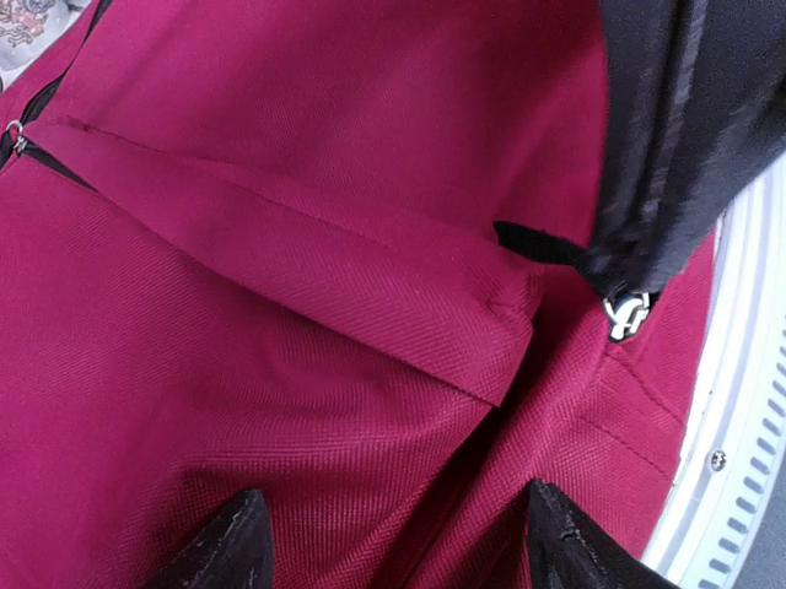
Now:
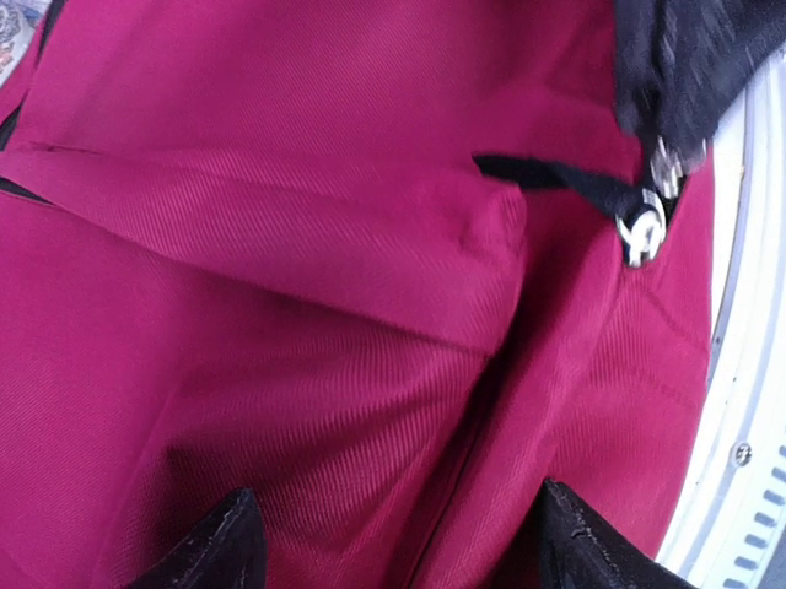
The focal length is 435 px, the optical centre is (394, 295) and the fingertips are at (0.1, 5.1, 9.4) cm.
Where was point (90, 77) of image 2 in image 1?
[130, 62]
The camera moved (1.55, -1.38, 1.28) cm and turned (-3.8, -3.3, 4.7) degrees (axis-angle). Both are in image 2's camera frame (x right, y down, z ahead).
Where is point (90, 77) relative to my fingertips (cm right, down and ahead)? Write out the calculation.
Match in image 1: (130, 62)
Lens distortion: too large to triangulate
Estimated depth ≈ 13.8 cm
Right of the camera ≈ -13.1 cm
Down from the camera ≈ -9.4 cm
Offset = (right, down, depth) - fingertips = (-13.1, -9.4, 13.8) - (0.1, 5.1, 9.4) = (-13.2, -14.5, 4.4) cm
Between the fingers? no
